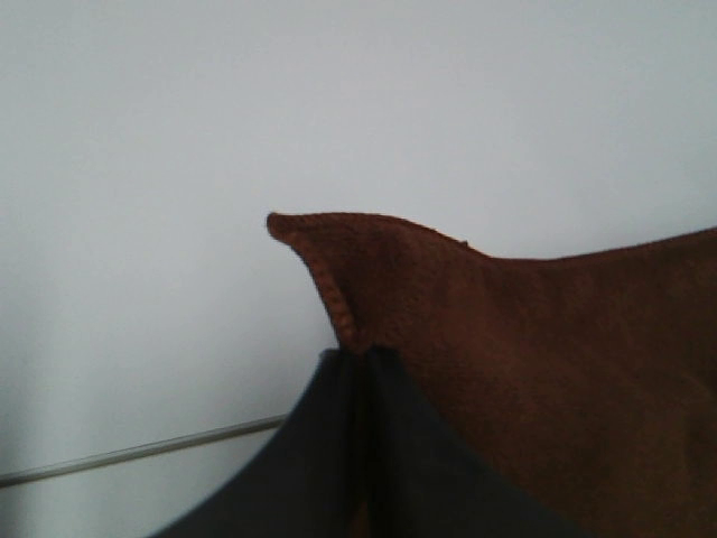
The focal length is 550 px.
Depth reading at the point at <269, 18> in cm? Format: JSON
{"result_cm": 43.1}
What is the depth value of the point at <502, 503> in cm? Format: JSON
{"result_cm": 6.5}
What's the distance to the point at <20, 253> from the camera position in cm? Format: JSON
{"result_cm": 26.1}
